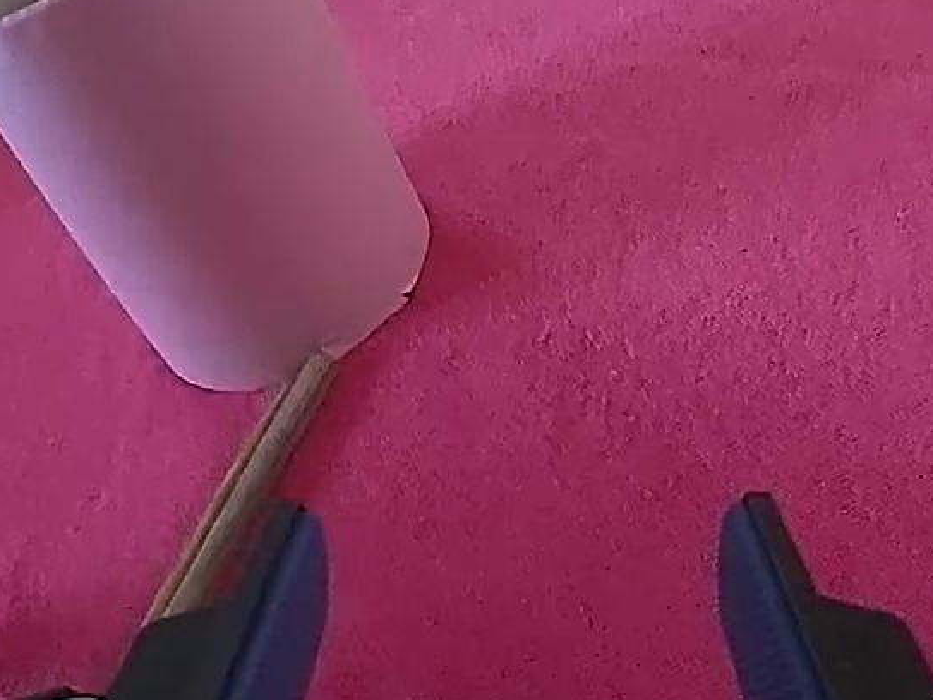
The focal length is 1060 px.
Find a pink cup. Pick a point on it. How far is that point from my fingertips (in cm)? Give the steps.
Where the fingertips would meet: at (532, 546), depth ≈ 12.9 cm
Pink cup: at (177, 98), depth ≈ 20.1 cm
Ahead = object depth − fingertip depth = 20.1 − 12.9 = 7.2 cm
Right of the fingertips ≈ -7.0 cm
Down from the fingertips ≈ -6.7 cm
Straight-line distance = √(ahead² + right² + down²) = √(7.2² + (-7.0)² + (-6.7)²) = 12.1 cm
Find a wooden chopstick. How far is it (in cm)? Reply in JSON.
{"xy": [311, 378], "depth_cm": 24.0}
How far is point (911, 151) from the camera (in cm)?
23.5
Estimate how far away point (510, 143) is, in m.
0.290
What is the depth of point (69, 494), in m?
0.242
